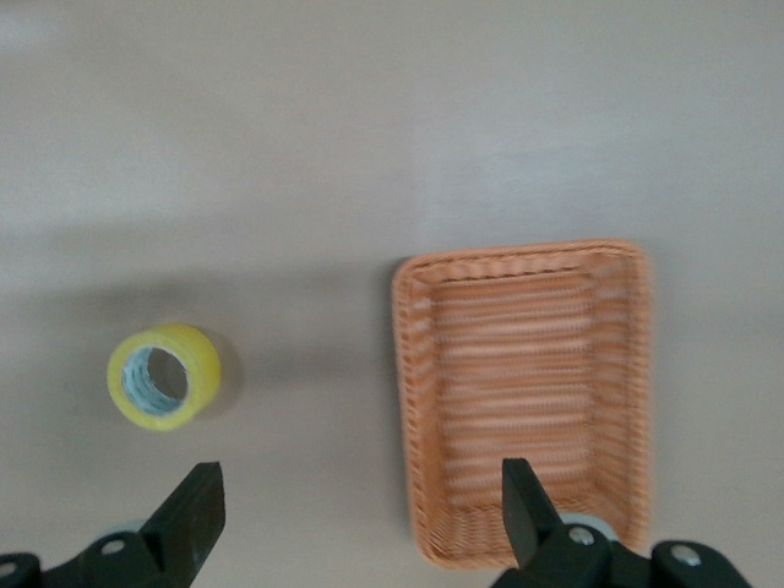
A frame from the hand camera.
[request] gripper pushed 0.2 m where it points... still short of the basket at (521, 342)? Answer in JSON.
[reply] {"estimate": true}
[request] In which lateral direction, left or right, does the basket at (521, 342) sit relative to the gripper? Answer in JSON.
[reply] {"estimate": "right"}
